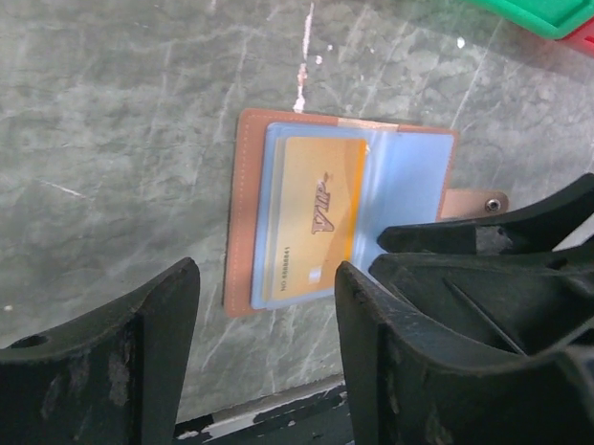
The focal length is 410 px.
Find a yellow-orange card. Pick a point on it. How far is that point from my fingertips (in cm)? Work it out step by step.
Where the fingertips would meet: at (265, 266), depth ≈ 14.9 cm
Yellow-orange card: at (323, 160), depth ≈ 21.6 cm
Forward = object depth - fingertip depth = 21.6 - 14.9 = 6.7 cm
Right of the fingertips ≈ 2.8 cm
Down from the fingertips ≈ -4.7 cm
Distance = √(forward² + right² + down²) = √(6.7² + 2.8² + (-4.7)²) = 8.6 cm
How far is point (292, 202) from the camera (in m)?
0.216
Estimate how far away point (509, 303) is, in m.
0.188
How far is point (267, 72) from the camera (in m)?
0.190
